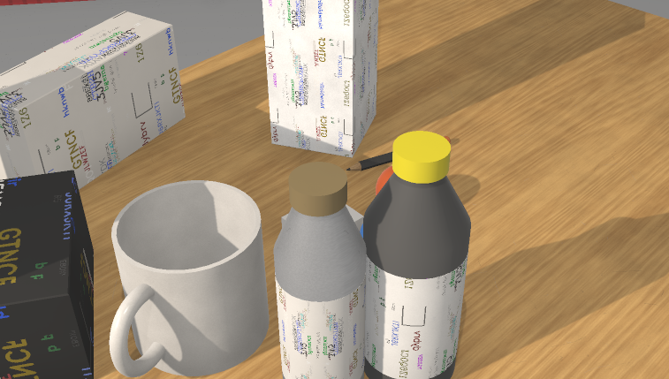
Which is farther away in this picture, the bottle near (414, 269) or pixel (187, 216)?
[1] pixel (187, 216)
[2] the bottle near (414, 269)
1
Which is farther away in this picture, pixel (110, 221) or the box near (27, 285)?
[1] pixel (110, 221)
[2] the box near (27, 285)
1
Which is farther away in this picture, pixel (296, 366) or pixel (620, 47)?
[1] pixel (296, 366)
[2] pixel (620, 47)
2
Which is farther away in this picture, pixel (239, 321) or pixel (295, 16)?
[1] pixel (295, 16)
[2] pixel (239, 321)
1
